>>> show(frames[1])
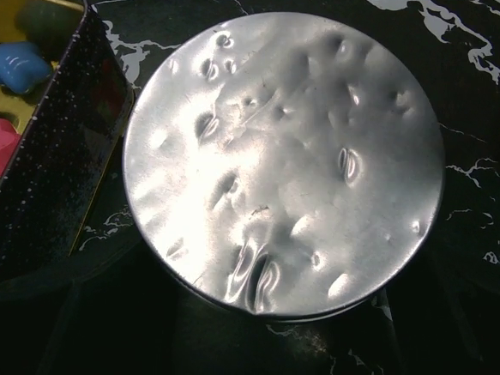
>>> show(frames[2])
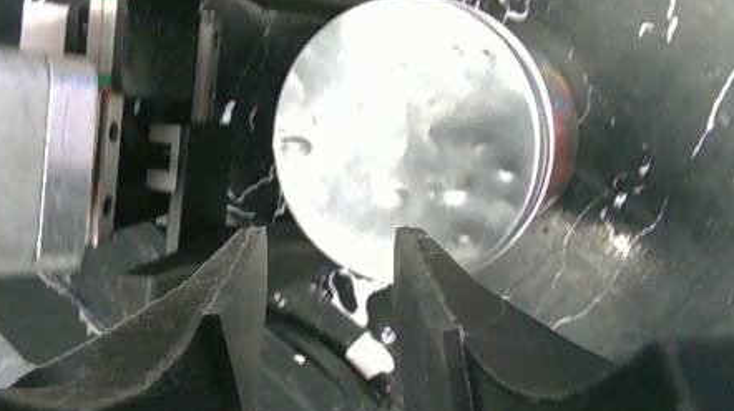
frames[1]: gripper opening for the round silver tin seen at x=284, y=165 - 7.5 centimeters
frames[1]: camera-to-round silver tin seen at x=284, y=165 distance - 8.5 centimeters
